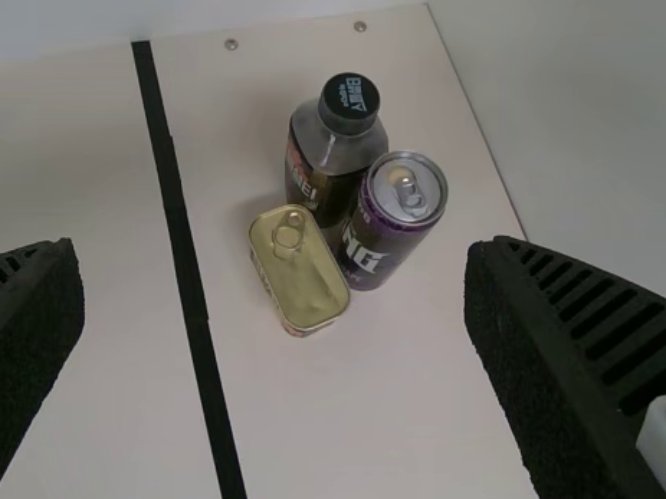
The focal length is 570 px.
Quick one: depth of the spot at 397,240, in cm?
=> 38.2 cm
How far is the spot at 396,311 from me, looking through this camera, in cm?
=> 49.7 cm
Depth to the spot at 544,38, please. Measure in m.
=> 0.458 m
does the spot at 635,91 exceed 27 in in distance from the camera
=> nope
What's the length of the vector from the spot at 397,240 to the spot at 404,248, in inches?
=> 0.8 in
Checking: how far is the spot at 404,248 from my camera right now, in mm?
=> 399 mm
